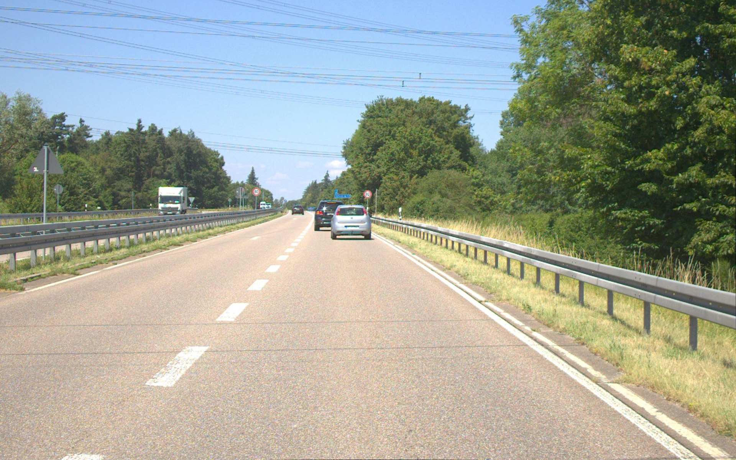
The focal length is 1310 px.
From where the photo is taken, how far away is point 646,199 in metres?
27.3

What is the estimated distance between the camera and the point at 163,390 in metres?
10.6

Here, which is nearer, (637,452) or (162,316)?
(637,452)

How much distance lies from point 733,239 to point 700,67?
10.9 feet

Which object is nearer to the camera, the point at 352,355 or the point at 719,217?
the point at 352,355

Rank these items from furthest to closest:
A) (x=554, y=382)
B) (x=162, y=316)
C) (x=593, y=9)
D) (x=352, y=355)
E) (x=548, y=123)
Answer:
1. (x=548, y=123)
2. (x=593, y=9)
3. (x=162, y=316)
4. (x=352, y=355)
5. (x=554, y=382)

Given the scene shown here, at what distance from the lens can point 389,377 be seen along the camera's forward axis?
37.6 feet

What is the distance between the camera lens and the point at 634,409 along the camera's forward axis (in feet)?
31.8

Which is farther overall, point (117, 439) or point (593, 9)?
point (593, 9)

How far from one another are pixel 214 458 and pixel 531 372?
4764mm

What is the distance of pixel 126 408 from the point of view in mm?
9785

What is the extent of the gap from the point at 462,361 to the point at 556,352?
4.11ft

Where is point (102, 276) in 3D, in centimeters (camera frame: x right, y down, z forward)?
(-529, 102, 2642)

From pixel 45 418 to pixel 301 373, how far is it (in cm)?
303

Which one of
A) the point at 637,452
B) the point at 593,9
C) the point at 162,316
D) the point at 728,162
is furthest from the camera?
the point at 593,9

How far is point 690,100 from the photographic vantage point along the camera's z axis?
2544cm

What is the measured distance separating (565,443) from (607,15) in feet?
77.8

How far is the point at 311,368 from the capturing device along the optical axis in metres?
12.1

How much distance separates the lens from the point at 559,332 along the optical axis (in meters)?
15.5

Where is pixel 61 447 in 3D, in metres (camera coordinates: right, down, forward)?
(-1.88, 1.36, 8.11)

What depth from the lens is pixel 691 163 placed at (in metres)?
25.7

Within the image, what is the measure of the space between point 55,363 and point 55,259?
1925cm

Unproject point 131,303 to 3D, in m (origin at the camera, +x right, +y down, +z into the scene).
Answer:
(-3.46, 1.15, 19.43)
